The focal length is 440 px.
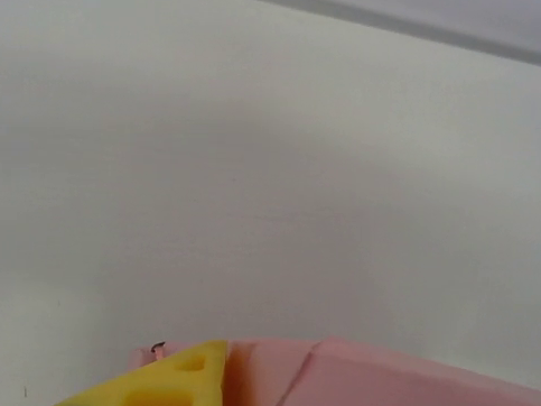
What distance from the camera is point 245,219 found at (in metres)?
0.246

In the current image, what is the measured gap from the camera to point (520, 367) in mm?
280

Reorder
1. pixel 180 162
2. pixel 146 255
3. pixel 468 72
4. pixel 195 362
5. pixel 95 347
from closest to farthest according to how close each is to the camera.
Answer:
pixel 195 362 < pixel 95 347 < pixel 146 255 < pixel 180 162 < pixel 468 72

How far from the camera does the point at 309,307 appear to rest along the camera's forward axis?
23.9cm

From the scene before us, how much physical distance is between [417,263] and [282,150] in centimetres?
11.0

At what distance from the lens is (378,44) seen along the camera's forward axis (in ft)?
1.176

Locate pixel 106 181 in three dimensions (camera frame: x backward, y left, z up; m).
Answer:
(-0.223, 0.085, 0.011)

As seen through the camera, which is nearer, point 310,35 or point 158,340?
point 158,340

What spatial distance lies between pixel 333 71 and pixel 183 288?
0.197 metres

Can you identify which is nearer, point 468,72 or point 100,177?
point 100,177

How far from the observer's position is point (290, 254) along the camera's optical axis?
248 millimetres

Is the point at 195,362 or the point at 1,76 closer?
the point at 195,362

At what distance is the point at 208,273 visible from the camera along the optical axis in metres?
0.225

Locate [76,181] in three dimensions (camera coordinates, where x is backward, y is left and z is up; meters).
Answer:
(-0.217, 0.098, 0.011)

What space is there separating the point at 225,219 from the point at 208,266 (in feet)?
0.095

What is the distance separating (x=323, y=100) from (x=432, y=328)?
0.163m

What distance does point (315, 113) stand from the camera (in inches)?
11.82

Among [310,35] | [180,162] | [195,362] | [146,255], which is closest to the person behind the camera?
[195,362]

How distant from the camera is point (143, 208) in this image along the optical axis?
0.225m

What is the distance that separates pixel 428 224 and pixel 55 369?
0.237 metres

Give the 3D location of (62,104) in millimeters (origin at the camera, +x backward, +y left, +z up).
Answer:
(-231, 113, 53)

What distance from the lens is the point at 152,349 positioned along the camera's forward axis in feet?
0.648

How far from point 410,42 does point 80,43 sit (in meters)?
0.265
